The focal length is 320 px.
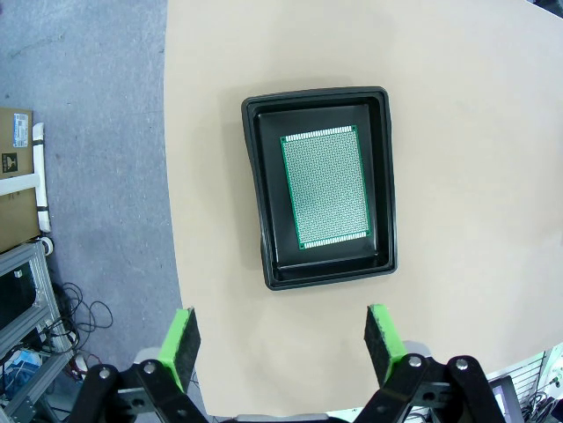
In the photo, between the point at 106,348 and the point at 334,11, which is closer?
the point at 334,11

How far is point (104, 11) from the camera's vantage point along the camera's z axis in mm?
1004

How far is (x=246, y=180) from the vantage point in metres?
0.323

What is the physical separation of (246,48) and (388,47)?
0.152 meters

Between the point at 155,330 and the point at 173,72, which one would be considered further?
the point at 155,330

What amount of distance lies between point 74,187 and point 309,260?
4.100ft

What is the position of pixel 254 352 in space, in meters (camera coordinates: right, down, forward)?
(-0.034, 0.169, 0.367)

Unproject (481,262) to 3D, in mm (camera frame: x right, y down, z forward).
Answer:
(263, 61, 358)

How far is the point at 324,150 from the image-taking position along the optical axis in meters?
0.317

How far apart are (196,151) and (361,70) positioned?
7.57 inches

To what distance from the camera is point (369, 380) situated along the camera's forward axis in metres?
0.386

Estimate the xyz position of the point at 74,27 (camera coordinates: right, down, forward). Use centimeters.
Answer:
(-91.8, -83.1, 100.6)

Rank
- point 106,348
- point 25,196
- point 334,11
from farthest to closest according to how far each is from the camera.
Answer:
point 106,348, point 25,196, point 334,11

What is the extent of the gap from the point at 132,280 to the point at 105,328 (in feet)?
1.125

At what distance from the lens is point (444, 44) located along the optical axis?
0.979 feet

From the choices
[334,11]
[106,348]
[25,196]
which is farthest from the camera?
[106,348]

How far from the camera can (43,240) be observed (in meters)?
1.154

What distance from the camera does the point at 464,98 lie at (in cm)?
31.3

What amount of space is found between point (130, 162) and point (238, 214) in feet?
3.330

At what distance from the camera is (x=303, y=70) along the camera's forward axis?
0.301m

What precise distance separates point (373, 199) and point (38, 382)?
1464 mm

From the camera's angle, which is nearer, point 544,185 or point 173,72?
point 173,72

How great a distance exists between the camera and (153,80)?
1.088 metres
